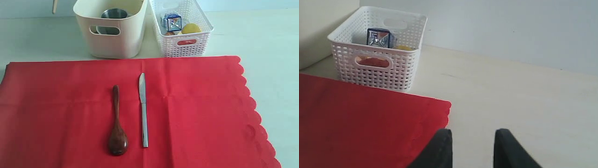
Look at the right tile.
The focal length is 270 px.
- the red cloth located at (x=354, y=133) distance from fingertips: 30.6 cm
